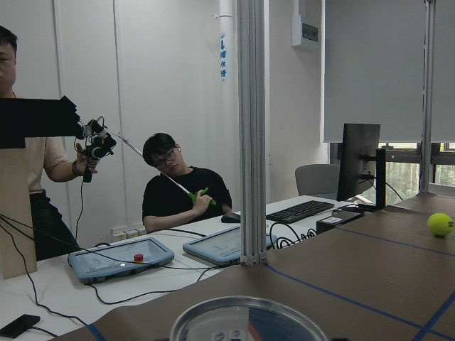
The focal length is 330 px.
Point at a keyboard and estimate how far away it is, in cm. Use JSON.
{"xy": [291, 214], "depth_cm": 160.2}
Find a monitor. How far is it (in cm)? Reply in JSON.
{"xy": [362, 163], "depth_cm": 147.8}
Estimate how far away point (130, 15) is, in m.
2.547
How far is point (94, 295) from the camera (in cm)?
89.3
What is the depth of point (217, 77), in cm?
317.8
